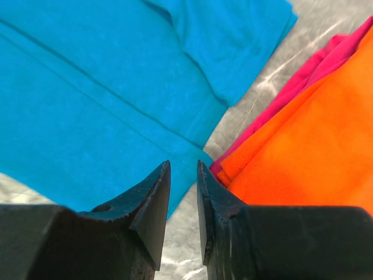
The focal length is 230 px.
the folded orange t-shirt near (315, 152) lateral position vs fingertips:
Right: 10.1 cm
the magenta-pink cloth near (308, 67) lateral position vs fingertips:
Right: 11.0 cm
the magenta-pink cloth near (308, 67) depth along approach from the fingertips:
9.9 cm
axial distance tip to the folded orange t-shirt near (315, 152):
2.5 cm
